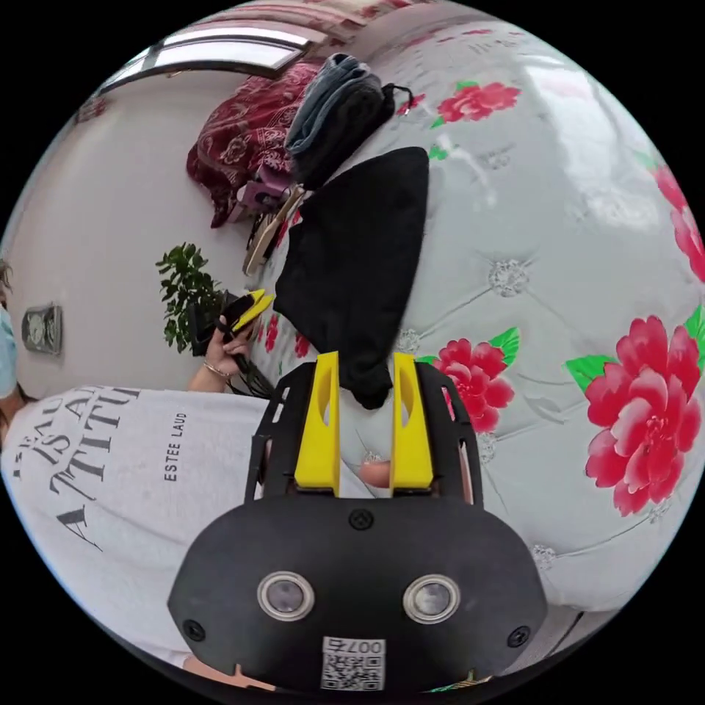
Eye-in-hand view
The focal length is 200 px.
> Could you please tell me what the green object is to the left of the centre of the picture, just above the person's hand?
A leafy plant.
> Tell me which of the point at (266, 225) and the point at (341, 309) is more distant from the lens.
It would be the point at (266, 225).
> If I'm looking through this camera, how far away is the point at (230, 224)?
Close to 0.939 meters.
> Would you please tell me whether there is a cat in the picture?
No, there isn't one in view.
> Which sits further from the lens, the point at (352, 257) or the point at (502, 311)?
The point at (352, 257), I'd say.
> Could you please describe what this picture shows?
A fisheye view shows a black gripper with yellow jaws at a piece of black fabric on a pale, flower-patterned surface, with a person in a printed white top beside it and folded fabrics further back.
